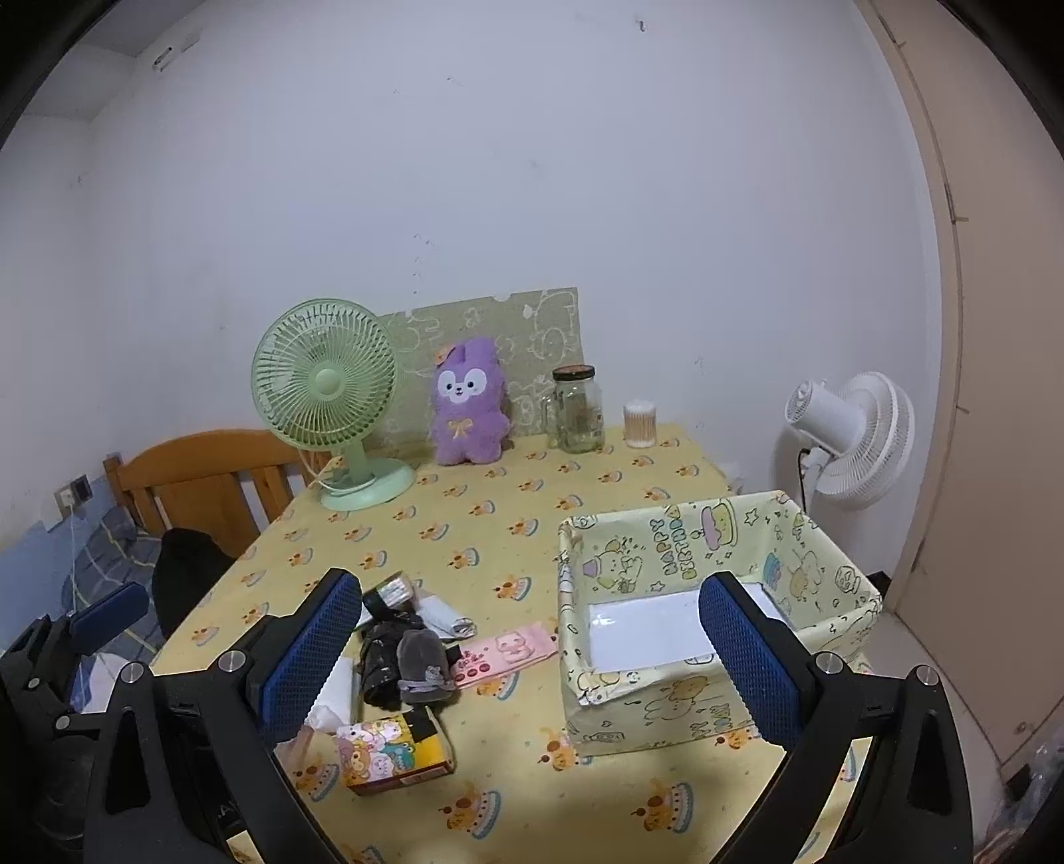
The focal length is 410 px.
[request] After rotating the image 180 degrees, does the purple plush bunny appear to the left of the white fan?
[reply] no
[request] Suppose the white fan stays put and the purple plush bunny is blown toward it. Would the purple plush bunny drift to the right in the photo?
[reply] yes
